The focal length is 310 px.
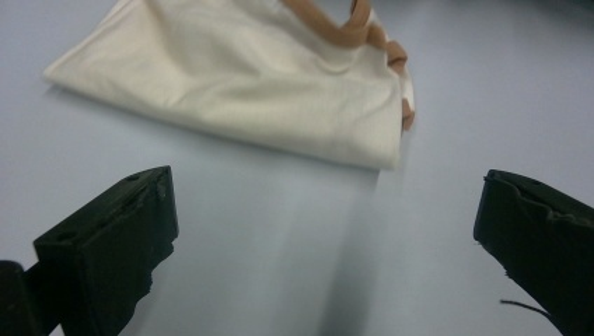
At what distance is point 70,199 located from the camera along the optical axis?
0.548 ft

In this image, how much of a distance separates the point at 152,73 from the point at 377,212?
16.5cm

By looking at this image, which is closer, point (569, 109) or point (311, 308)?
point (311, 308)

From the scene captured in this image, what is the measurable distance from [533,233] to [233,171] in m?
0.14

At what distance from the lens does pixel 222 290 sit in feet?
0.47

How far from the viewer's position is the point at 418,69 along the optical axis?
21.0 cm

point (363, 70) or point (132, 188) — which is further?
point (363, 70)

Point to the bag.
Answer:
(238, 84)

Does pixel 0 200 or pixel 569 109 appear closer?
pixel 0 200

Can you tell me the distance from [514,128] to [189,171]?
20.0 cm

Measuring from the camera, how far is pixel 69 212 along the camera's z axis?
164 millimetres

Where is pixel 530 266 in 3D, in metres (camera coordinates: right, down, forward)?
(0.056, 0.024, 0.072)

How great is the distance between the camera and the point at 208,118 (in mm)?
182

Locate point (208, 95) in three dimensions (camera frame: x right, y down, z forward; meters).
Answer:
(-0.054, -0.044, 0.185)

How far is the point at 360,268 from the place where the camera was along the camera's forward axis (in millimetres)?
150

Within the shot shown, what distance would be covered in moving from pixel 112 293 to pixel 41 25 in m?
0.27

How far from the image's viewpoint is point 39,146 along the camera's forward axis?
18.3 cm

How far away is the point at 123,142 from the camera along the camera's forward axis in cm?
18.4
